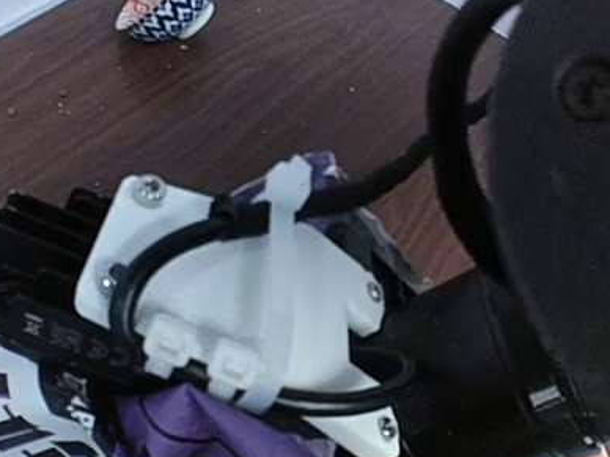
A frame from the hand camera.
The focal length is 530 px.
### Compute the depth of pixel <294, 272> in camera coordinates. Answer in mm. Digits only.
102

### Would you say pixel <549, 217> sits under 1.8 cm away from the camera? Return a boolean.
false

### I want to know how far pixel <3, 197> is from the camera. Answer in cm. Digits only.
37.4

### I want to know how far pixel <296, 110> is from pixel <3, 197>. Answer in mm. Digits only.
264

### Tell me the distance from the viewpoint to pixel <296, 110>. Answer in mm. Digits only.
473

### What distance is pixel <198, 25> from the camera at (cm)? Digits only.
48.3

